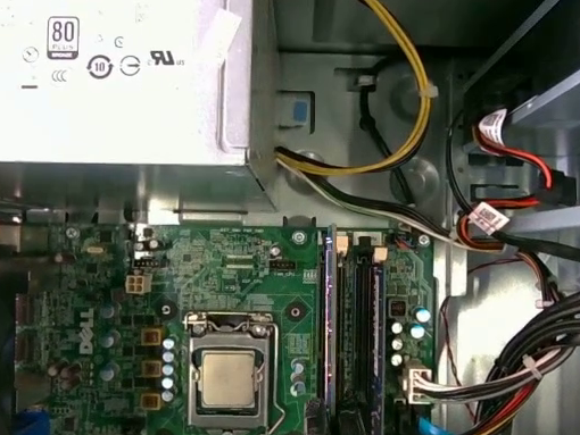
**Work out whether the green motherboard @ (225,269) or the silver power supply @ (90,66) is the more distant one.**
The green motherboard, by depth.

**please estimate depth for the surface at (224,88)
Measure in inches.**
That's 4.9 in.

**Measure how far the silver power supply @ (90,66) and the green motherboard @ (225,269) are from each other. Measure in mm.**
Roughly 156 mm.

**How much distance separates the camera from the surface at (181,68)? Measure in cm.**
Its depth is about 12.6 cm.

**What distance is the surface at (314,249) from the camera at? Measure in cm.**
Estimated at 26.4 cm.

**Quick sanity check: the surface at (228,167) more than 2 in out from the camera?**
Yes.

